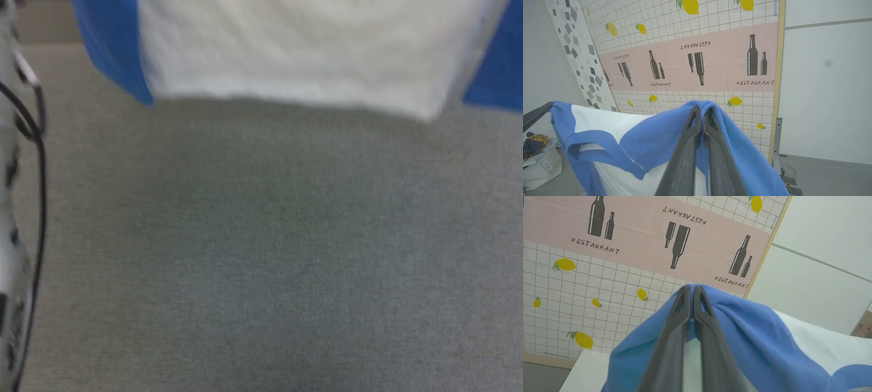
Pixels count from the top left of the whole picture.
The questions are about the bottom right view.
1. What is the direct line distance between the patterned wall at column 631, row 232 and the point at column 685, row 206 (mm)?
Between the patterned wall at column 631, row 232 and the point at column 685, row 206, the distance is 230 mm.
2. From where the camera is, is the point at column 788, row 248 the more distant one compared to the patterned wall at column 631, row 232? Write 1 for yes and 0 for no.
1
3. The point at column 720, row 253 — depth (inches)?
The z-distance from the camera to the point at column 720, row 253 is 28 in.
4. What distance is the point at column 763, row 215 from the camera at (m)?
The camera is separated from the point at column 763, row 215 by 0.69 m.
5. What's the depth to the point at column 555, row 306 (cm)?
The camera is separated from the point at column 555, row 306 by 65 cm.
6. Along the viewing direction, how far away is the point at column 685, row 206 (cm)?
The point at column 685, row 206 lies at roughly 61 cm from the camera.
